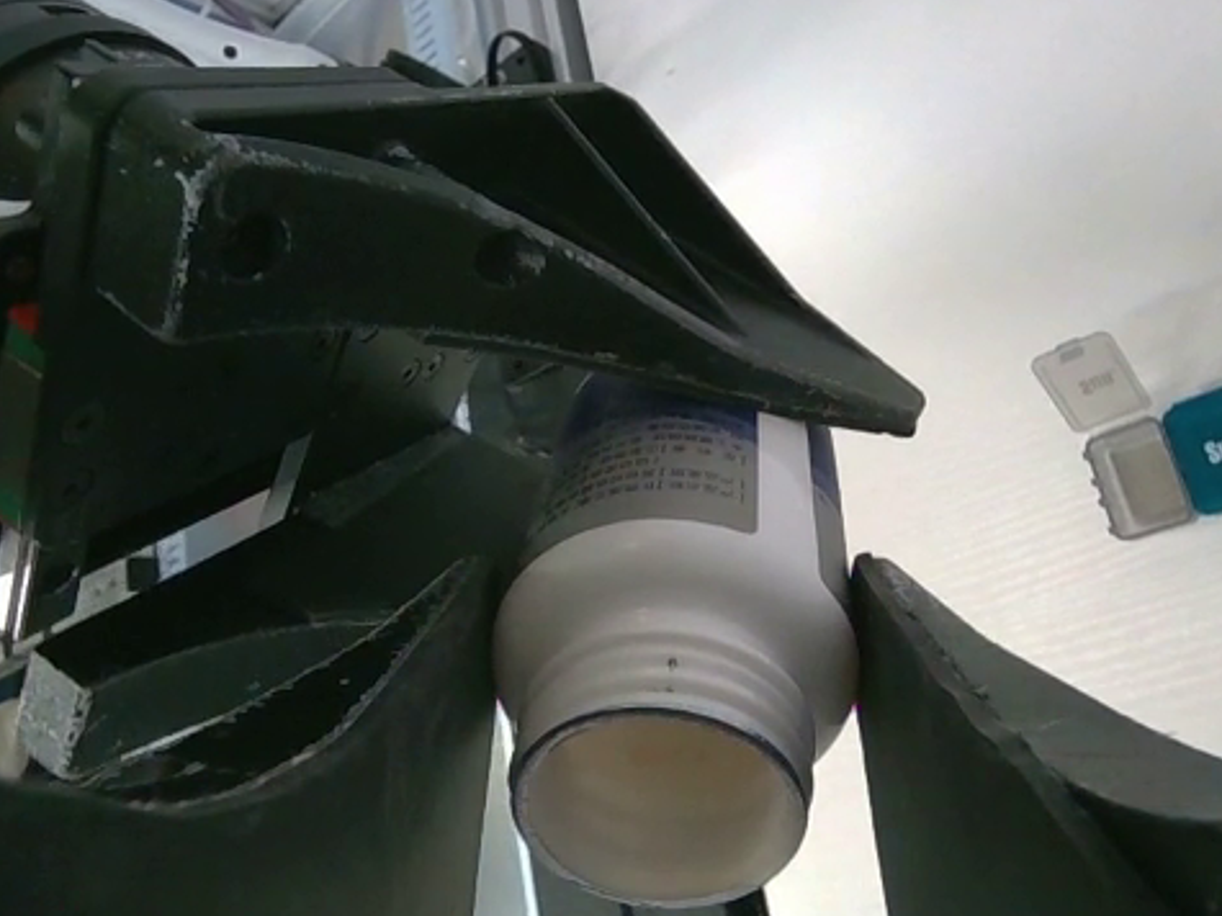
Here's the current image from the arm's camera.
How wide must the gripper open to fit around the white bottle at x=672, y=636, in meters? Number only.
0.046
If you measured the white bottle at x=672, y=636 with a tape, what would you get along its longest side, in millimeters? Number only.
70
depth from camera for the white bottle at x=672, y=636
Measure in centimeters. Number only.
11.6
